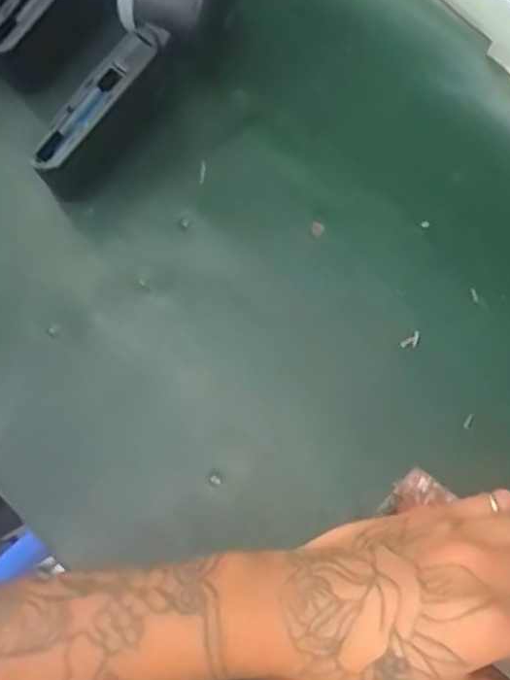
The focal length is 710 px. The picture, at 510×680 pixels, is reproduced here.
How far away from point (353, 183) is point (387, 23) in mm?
106

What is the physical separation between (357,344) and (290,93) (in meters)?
0.162

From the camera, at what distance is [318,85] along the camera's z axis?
0.460 m

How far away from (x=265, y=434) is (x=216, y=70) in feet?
0.731

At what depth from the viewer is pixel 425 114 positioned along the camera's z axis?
1.498 feet

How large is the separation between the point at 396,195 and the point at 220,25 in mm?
145

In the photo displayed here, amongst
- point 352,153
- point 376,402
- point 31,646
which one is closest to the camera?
point 31,646

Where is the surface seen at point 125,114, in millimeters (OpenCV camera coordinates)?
(-74, -128, 434)

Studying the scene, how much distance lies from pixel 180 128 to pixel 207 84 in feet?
0.104

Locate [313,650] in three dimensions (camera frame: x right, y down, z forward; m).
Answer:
(0.024, 0.128, 0.277)

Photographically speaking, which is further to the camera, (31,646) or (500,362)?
(500,362)

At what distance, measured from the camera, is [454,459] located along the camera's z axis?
38.8 cm

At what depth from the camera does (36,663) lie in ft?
0.943

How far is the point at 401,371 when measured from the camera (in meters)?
0.409

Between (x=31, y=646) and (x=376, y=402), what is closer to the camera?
(x=31, y=646)

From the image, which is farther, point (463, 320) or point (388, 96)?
point (388, 96)

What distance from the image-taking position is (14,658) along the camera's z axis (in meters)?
0.289

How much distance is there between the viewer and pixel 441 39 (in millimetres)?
470

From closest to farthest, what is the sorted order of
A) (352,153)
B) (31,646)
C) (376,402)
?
1. (31,646)
2. (376,402)
3. (352,153)

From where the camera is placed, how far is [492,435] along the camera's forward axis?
1.287 feet

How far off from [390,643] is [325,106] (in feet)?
1.071

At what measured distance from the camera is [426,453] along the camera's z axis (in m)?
0.390

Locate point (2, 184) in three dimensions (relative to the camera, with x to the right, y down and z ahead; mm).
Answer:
(-162, -98, 484)
